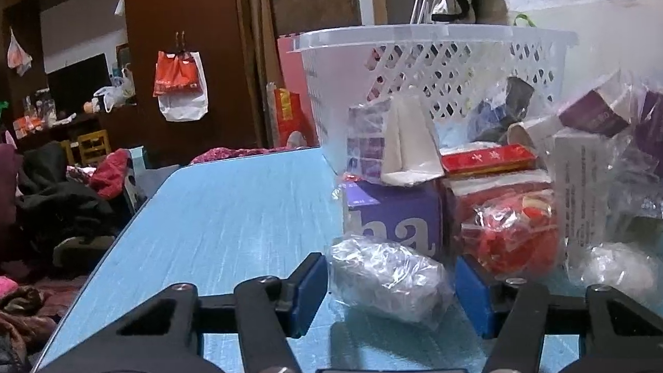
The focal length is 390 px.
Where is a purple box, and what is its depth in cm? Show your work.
Pixel: (382, 212)
Edges: (344, 219), (441, 220)
Size in pixels = sqrt((441 - 344)**2 + (220 - 219)**2) = 97 px
Actual size ~ 5.0 cm
Depth = focal length * actual size / size in pixels = 390 * 5.0 / 97 = 20.1 cm
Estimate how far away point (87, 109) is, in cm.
209.4
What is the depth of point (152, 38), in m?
2.046
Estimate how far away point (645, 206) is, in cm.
17.6
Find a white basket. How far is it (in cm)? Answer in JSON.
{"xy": [353, 65], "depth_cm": 29.9}
